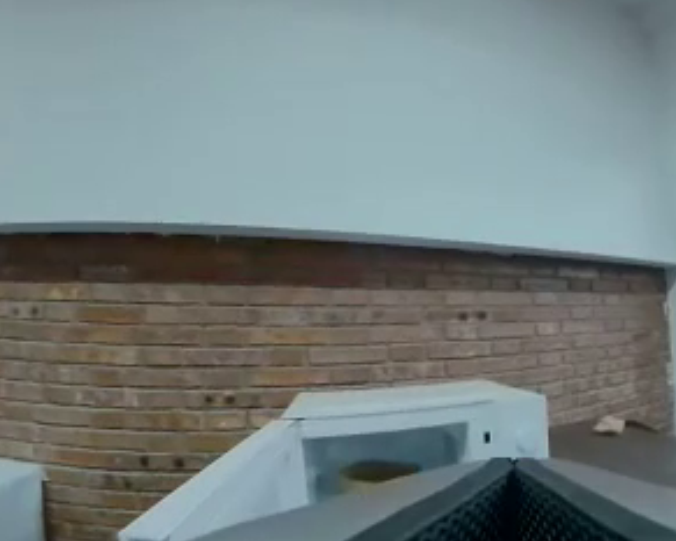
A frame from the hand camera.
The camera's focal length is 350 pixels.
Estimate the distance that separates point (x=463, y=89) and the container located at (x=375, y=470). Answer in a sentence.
I'd say 119.1 cm.
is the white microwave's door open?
yes, its door is swung open.
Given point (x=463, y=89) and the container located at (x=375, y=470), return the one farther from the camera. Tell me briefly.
Point (x=463, y=89), by depth.
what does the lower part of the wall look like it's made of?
brick
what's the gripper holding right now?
nothing that i can see
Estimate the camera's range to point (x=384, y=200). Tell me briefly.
102.0 cm, roughly.
